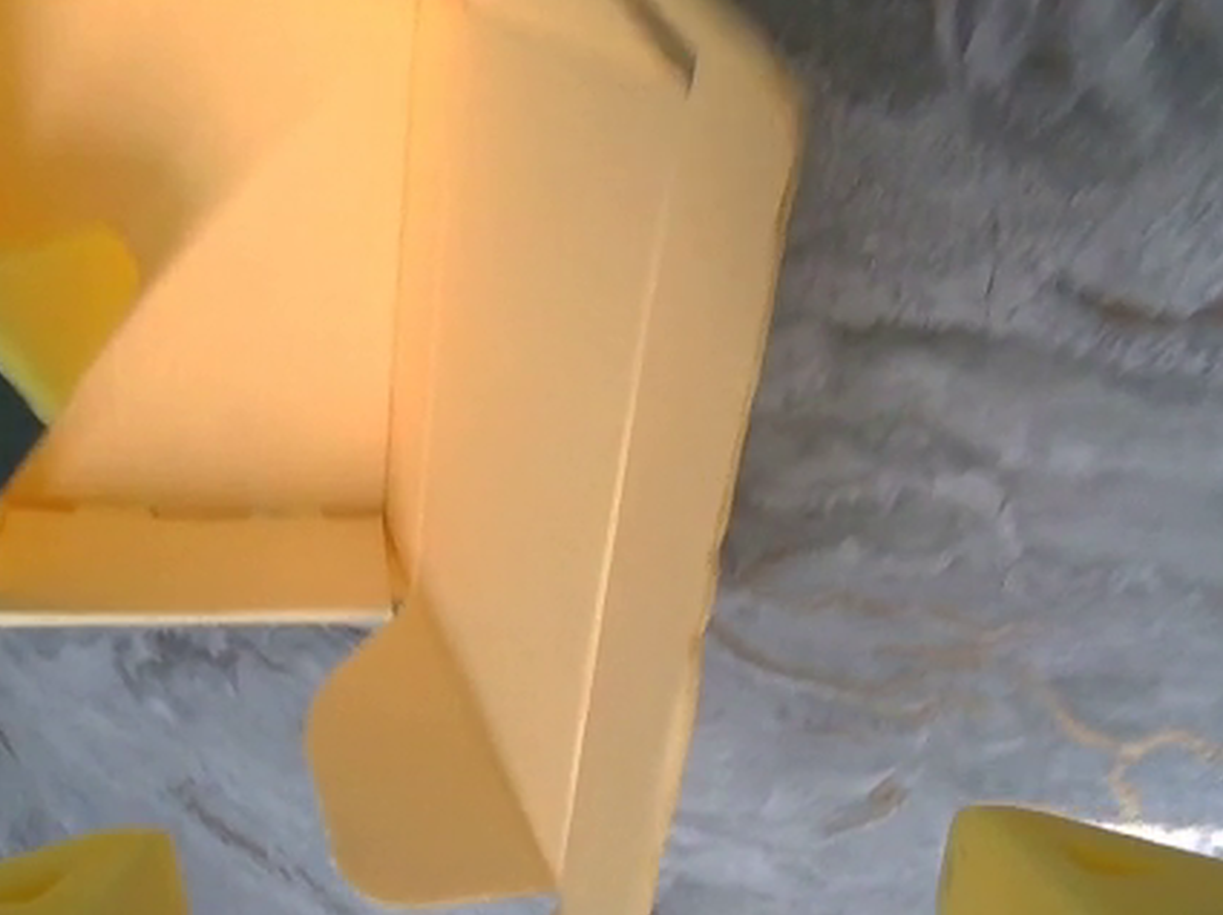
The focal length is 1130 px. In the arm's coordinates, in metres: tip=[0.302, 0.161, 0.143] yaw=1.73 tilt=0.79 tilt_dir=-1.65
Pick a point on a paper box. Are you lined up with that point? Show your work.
Paper box: at (297, 464)
Going straight down, the gripper lands at: (1111, 498)
Offset right in the picture: about -0.193 m
Offset up in the picture: about -0.025 m (as if seen from straight overhead; perspective puts the point's pixel above the landing spot)
Picture right, in the arm's axes = (cos(yaw), sin(yaw)) = (cos(1.73), sin(1.73)) = (-0.159, 0.987)
Picture up, in the arm's axes = (-sin(yaw), cos(yaw)) = (-0.987, -0.159)
Move = offset right * picture right + offset up * picture up = -0.193 * (-0.159, 0.987) + (-0.025) * (-0.987, -0.159) = (0.055, -0.187) m
Target = tip + move = (0.302, 0.161) + (0.055, -0.187) = (0.357, -0.026) m
Distance to move = sqrt(0.055^2 + (-0.187)^2) = 0.195 m
Lined up (within 0.02 m)? 0.195 >= 0.02, so no
